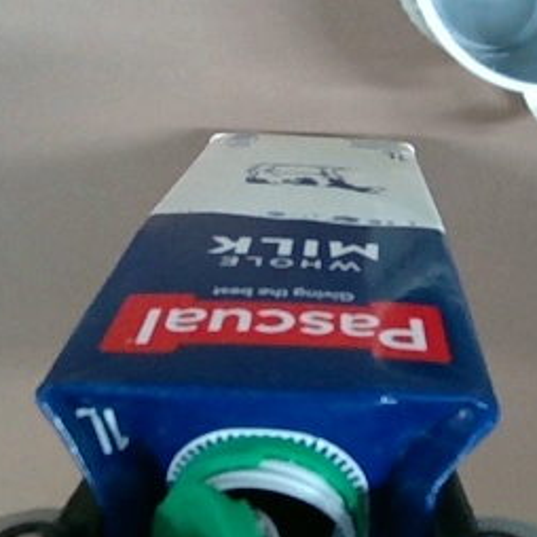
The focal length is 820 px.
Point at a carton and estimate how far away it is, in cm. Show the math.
Pixel: (273, 354)
Opposite edges: (47, 412), (495, 412)
Size in pixels = 495 - 47 = 448 px
Real size: about 6.7 cm
Distance = focal length * real size / size in pixels = 820 * 6.7 / 448 = 12.3 cm
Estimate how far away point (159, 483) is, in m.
0.126
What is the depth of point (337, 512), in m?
0.119
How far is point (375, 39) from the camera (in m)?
0.330
